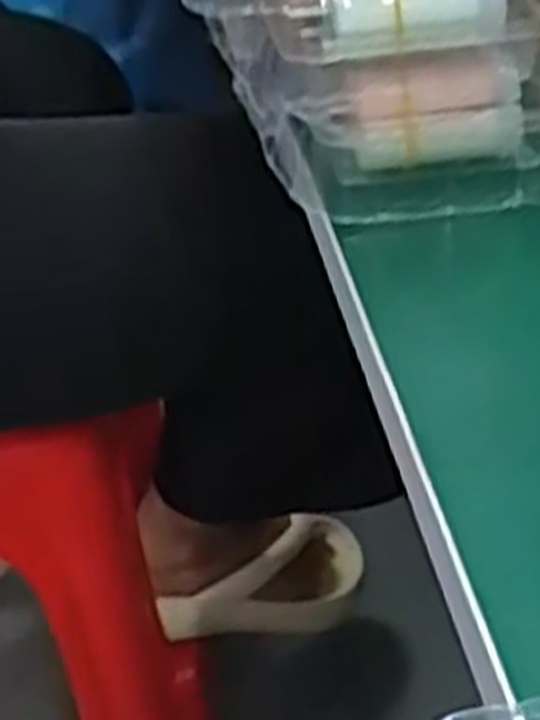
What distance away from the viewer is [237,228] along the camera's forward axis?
83.5 cm

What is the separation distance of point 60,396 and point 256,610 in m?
0.247

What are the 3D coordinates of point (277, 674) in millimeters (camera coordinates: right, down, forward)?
(6, 268, 1036)

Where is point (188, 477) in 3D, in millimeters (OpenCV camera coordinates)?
(-60, 88, 917)

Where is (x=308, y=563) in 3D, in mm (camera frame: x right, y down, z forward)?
(34, 180, 1078)

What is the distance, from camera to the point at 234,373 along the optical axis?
0.937 meters

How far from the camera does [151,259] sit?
2.826 ft

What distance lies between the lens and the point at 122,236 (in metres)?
0.847

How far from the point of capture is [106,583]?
86.5cm

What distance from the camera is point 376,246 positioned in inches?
17.93

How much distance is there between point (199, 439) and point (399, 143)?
46.8 cm

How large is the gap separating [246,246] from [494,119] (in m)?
0.396

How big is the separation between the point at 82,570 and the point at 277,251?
0.253 m

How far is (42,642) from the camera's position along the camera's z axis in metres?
1.167

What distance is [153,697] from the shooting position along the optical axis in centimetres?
97.8

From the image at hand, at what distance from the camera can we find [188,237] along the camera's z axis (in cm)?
84.6
